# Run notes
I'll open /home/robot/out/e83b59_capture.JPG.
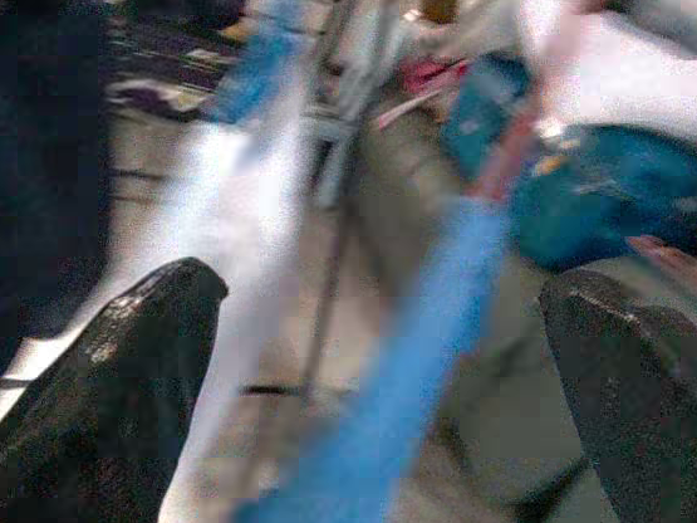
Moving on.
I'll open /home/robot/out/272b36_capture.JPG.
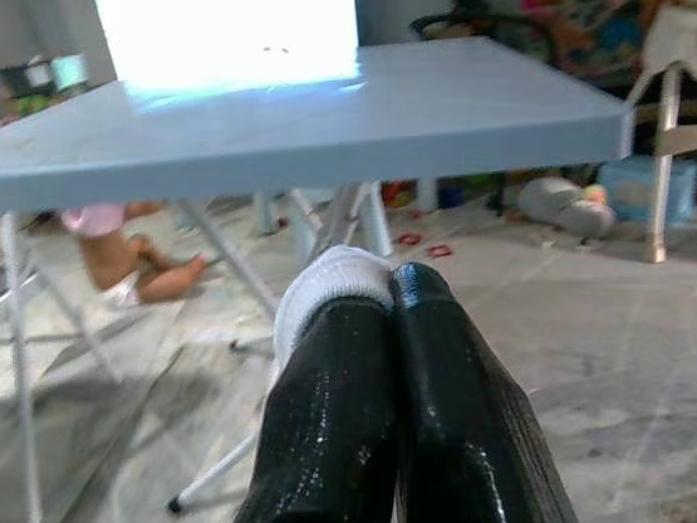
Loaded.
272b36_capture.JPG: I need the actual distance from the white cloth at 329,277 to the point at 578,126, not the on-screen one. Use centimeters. roughly 47 centimeters
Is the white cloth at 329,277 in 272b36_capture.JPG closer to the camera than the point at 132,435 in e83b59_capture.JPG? no
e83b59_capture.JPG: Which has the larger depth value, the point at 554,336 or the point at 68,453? the point at 554,336
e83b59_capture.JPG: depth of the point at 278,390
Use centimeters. roughly 103 centimeters
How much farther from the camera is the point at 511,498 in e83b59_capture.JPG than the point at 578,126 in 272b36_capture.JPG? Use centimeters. 43 centimeters
